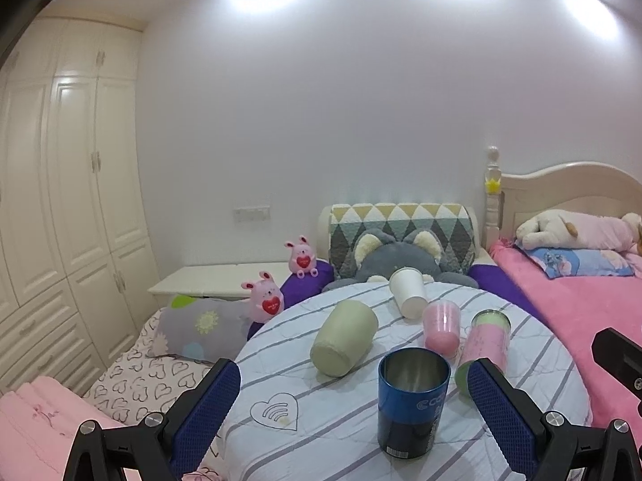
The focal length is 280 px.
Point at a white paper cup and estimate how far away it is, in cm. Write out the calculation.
Location: (408, 292)
Opposite edges: (394, 297), (425, 291)
Size in pixels = √((425 − 394)² + (297 − 291)²) = 32 px
Physical size ≈ 5.8 cm
Depth = focal length × physical size / size in pixels = 280 × 5.8 / 32 = 50.8 cm
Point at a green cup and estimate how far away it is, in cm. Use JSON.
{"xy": [345, 343], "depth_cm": 35.6}
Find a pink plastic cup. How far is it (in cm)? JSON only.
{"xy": [442, 329], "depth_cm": 37.5}
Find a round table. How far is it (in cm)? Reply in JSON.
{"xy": [314, 479], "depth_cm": 22.1}
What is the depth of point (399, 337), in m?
0.447
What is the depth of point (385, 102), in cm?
110.0
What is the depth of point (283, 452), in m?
0.251
